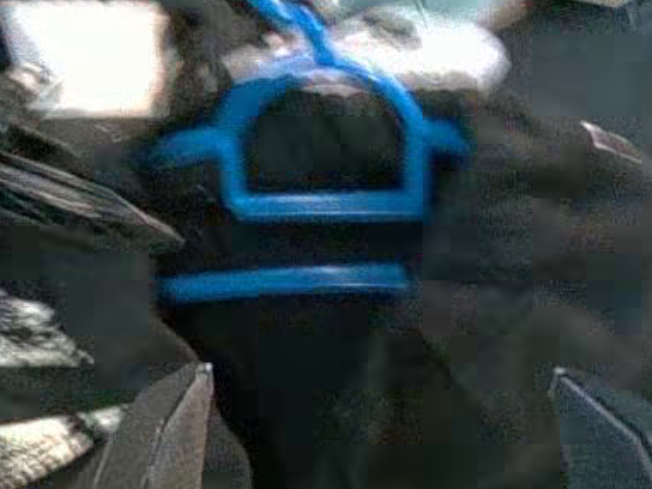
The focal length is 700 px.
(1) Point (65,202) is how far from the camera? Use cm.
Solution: Estimated at 24.2 cm.
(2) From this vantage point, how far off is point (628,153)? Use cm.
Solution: Looks like 23.4 cm.
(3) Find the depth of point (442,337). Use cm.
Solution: 23.8 cm from the camera.
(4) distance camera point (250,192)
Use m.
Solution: 0.253 m.
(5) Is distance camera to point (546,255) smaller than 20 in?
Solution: yes
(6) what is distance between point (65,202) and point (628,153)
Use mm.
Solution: Roughly 194 mm.
